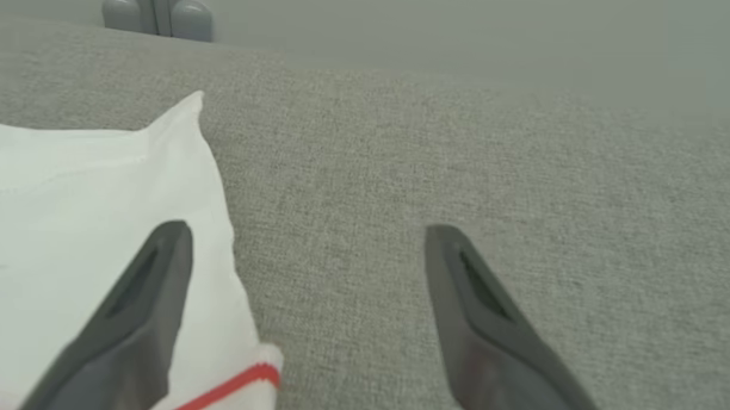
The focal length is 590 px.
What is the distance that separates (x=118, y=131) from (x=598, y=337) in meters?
0.16

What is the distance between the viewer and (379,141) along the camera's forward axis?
22.7 centimetres

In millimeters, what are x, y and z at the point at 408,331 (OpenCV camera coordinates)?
(11, 34, 164)

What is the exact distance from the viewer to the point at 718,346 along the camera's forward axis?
0.18 metres

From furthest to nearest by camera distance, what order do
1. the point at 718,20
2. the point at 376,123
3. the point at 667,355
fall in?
the point at 718,20 > the point at 376,123 > the point at 667,355

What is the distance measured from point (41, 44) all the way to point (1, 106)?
0.189ft

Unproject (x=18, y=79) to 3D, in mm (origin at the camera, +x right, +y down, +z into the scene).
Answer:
(-141, -51, 223)

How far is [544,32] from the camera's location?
0.55 metres

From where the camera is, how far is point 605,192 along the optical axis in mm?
225

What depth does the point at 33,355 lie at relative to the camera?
0.14 meters

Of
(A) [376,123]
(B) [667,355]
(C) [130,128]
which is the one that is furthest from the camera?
(A) [376,123]

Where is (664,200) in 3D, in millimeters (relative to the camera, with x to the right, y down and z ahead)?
(107, -2, 227)

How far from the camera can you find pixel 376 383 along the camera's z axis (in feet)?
0.50

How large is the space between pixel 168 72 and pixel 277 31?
0.34m

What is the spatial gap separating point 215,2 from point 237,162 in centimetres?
40.8

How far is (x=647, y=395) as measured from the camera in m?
0.16

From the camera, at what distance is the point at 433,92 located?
27.6 cm

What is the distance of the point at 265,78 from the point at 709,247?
176 millimetres

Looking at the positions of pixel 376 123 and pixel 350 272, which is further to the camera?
pixel 376 123

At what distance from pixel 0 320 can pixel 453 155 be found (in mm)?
161

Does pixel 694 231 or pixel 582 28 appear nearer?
pixel 694 231

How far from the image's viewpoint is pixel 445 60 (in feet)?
1.88

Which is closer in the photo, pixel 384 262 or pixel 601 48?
pixel 384 262
